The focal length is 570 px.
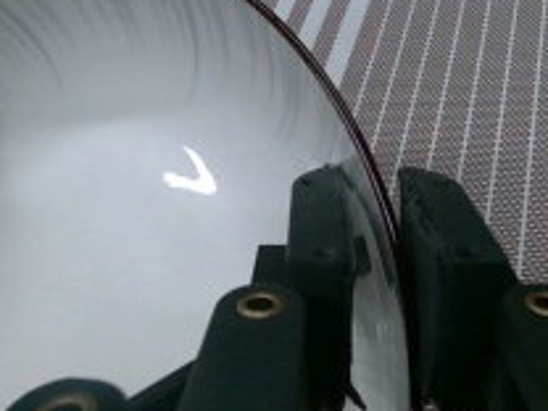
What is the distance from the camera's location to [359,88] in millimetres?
265

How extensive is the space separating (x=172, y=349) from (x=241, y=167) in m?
0.050

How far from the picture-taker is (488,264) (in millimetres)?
71

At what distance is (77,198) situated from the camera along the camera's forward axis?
17.2 cm

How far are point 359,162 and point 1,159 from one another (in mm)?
126

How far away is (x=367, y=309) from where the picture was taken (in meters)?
0.095

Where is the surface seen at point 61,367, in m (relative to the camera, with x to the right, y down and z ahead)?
(-0.060, 0.046, 0.172)

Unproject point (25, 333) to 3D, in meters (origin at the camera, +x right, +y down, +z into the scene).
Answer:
(-0.073, 0.037, 0.177)

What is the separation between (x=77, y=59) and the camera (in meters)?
0.158

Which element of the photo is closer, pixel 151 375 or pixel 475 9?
pixel 151 375

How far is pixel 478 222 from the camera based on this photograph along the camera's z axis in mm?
81

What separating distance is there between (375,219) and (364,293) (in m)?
0.013

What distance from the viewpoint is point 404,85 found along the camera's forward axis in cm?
25.6

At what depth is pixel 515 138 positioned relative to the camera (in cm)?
21.9

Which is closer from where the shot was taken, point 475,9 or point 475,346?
point 475,346

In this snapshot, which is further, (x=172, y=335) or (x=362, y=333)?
(x=172, y=335)

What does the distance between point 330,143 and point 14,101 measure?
4.23 inches

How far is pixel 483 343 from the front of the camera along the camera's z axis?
0.241 feet

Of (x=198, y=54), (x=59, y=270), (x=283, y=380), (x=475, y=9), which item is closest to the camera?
(x=283, y=380)

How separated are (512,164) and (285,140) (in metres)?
0.128

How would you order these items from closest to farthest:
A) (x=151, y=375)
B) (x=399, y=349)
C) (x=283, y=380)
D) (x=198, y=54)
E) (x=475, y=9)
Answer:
1. (x=283, y=380)
2. (x=399, y=349)
3. (x=198, y=54)
4. (x=151, y=375)
5. (x=475, y=9)

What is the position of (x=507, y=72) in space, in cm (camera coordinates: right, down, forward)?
(10.2, -5.8, 23.9)

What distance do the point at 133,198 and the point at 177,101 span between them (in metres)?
0.033
